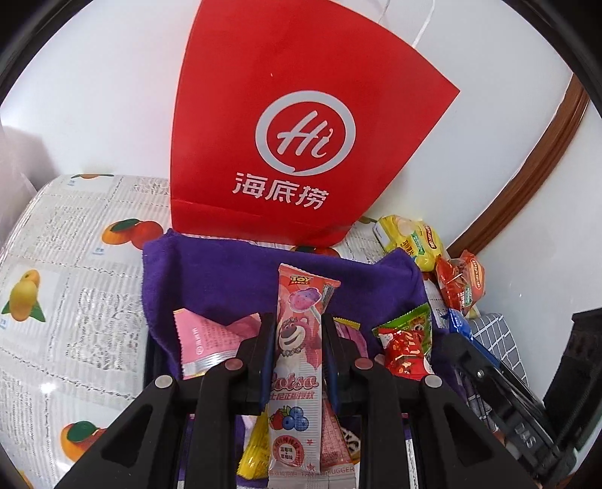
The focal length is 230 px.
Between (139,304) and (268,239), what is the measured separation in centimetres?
16.7

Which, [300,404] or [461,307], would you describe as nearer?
[300,404]

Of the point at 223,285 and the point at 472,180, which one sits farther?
the point at 472,180

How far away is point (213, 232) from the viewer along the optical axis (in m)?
0.26

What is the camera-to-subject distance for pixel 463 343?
0.12 meters

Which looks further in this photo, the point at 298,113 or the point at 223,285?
the point at 223,285

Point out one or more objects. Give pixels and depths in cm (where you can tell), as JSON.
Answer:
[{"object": "long pink Lotso candy packet", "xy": [297, 357], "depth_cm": 9.4}, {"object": "purple cloth", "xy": [225, 278], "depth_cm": 22.5}, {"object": "wall", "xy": [141, 81]}, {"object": "fruit-print tablecloth", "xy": [75, 282]}]

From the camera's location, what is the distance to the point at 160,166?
280 millimetres

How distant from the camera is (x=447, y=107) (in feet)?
0.48

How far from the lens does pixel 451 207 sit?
0.45m

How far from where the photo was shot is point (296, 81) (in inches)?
5.13

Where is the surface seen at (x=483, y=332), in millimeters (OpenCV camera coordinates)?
(353, 135, 316)

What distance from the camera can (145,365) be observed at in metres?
0.13

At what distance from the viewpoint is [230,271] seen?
0.23 metres

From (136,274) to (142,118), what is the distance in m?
0.21

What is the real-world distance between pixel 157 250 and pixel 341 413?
199 millimetres

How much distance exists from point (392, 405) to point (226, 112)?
199 millimetres

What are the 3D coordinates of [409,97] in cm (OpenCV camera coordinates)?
(9.5, -13.9, 14.1)
